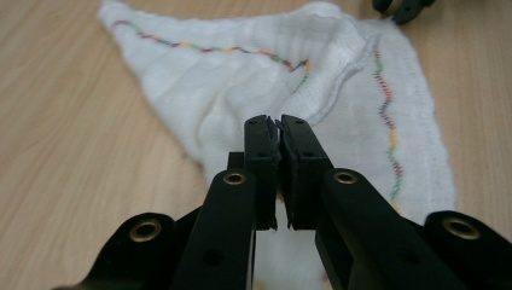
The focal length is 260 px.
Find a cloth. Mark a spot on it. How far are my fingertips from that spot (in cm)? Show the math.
Where the fingertips would meet: at (279, 149), depth ~ 11.2 cm
Cloth: at (315, 65), depth ~ 18.4 cm
Ahead = object depth - fingertip depth = 18.4 - 11.2 = 7.2 cm
Right of the fingertips ~ 3.2 cm
Down from the fingertips ~ -5.8 cm
Straight-line distance = sqrt(ahead**2 + right**2 + down**2) = sqrt(7.2**2 + 3.2**2 + (-5.8)**2) = 9.8 cm
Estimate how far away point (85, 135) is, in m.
0.193
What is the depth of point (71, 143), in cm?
19.1
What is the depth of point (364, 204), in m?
0.065
